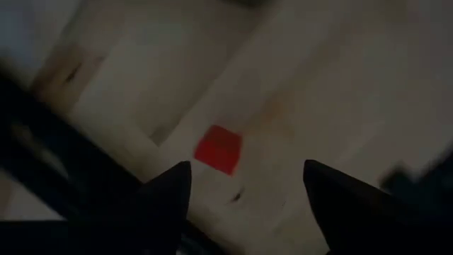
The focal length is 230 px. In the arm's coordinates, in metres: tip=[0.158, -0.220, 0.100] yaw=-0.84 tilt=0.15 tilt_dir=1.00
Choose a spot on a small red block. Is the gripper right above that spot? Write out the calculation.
Small red block: at (217, 151)
Spot straight below the gripper: (244, 126)
Offset right in the picture ≈ -0.021 m
Offset up in the picture ≈ -0.008 m
Picture right, in the arm's axes = (cos(yaw), sin(yaw)) = (cos(-0.84), sin(-0.84)) = (0.667, -0.745)
Picture up, in the arm's axes = (-sin(yaw), cos(yaw)) = (0.745, 0.667)
Move = offset right · picture right + offset up · picture up = -0.021 · (0.667, -0.745) + (-0.008) · (0.745, 0.667) = (-0.020, 0.010) m
Goal = tip + move = (0.158, -0.220) + (-0.020, 0.010) = (0.138, -0.210) m
Distance to move = √((-0.020)² + 0.010²) = 0.022 m
Lined up (within 0.02 m)? 0.022 ≥ 0.02, so no
